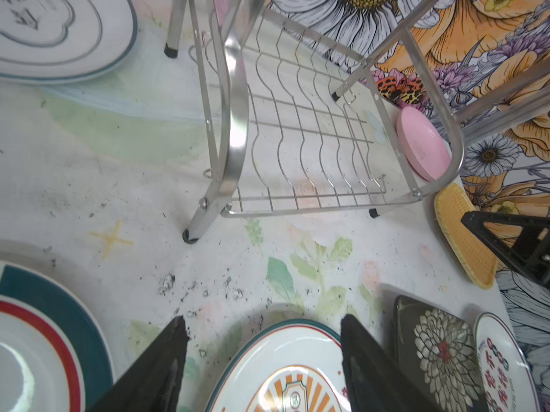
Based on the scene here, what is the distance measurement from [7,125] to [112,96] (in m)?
0.086

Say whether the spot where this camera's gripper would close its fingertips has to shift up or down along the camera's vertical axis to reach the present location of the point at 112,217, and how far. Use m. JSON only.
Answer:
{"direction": "up", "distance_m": 0.038}

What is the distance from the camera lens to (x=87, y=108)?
0.707 feet

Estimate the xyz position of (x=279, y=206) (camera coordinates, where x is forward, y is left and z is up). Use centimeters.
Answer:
(30.3, -0.5, 0.0)

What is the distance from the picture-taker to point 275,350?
0.240 meters

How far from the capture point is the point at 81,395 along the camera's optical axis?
0.502ft

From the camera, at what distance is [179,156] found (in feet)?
0.822

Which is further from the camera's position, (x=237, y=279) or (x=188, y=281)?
(x=237, y=279)

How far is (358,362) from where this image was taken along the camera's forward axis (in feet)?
0.268

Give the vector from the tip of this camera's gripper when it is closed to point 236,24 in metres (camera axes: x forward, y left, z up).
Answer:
(0.021, 0.015, 0.136)

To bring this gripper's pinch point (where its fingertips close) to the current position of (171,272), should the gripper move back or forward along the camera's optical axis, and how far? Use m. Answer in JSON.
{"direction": "forward", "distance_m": 0.116}

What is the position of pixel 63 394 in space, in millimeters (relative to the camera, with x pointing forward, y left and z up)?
(154, 143, -119)

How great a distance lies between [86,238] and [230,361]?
160 mm

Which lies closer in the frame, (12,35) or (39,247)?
(39,247)

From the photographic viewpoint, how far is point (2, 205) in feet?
0.540

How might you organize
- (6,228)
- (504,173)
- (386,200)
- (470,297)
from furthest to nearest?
(504,173)
(470,297)
(386,200)
(6,228)

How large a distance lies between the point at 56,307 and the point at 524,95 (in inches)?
39.66

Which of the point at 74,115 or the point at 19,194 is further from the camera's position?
the point at 74,115

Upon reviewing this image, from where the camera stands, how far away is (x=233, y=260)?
247mm

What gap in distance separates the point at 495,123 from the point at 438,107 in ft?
1.905

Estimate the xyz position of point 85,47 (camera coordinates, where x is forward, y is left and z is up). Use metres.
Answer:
(0.227, 0.197, 0.154)

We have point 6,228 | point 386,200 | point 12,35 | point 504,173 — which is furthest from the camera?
point 504,173

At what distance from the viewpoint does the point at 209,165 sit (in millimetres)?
268

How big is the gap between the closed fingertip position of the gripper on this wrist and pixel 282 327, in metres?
0.162

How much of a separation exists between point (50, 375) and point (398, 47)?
0.719 m

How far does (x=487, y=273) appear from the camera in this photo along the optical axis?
518 mm

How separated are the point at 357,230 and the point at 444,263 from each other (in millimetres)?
241
